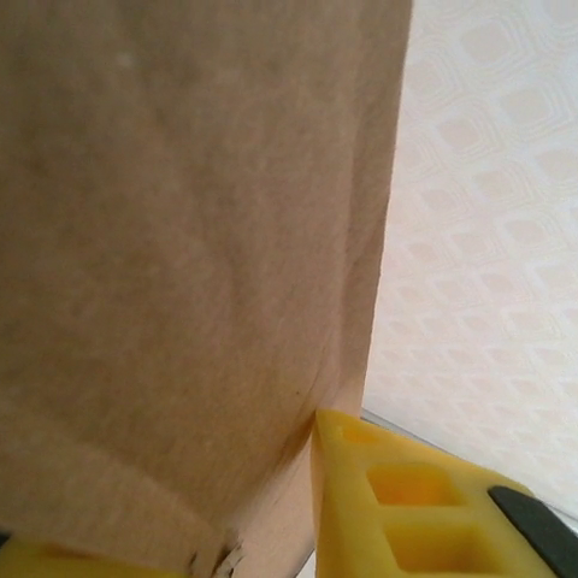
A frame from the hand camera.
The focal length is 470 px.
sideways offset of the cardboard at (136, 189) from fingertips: 1.5 centimetres left
